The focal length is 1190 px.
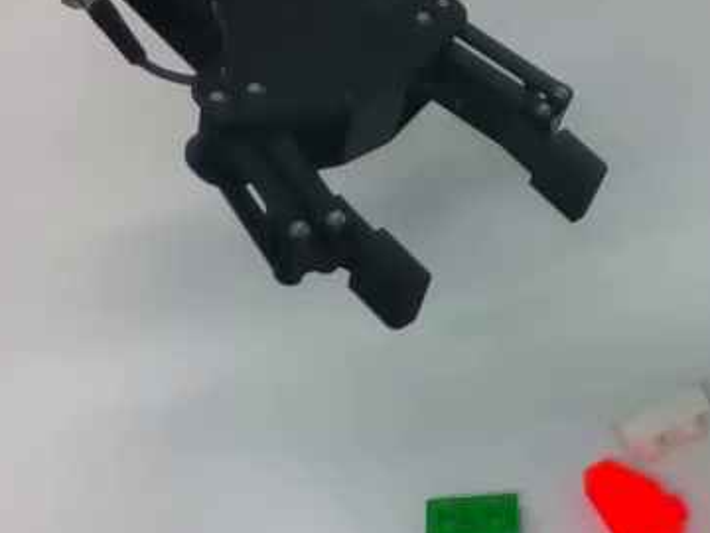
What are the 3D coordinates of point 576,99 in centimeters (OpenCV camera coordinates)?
(9.6, -7.2, 51.7)

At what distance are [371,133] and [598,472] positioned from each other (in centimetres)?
13.5

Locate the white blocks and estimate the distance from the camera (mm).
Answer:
(661, 423), 396 mm

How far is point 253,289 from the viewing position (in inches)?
19.23

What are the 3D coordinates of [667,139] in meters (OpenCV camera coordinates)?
(0.129, -0.053, 0.491)

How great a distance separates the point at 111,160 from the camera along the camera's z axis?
0.554 meters

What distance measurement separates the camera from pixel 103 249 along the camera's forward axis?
1.707 feet

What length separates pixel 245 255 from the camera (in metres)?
0.501

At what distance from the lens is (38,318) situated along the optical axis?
0.503 metres

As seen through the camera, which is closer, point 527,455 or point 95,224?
point 527,455

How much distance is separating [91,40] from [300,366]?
23.9cm

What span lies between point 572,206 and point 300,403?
0.440ft

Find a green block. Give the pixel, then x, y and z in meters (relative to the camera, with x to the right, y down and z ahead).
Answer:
[476, 522], at (0.040, 0.084, 0.389)

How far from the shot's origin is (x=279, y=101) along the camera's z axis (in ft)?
1.104

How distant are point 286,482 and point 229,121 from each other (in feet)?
0.491

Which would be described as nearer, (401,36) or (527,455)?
(401,36)

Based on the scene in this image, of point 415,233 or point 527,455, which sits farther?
point 415,233

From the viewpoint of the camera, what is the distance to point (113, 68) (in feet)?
1.954

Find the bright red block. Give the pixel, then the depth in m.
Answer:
[638,510], 0.375 m

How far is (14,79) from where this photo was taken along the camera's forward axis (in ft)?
1.984
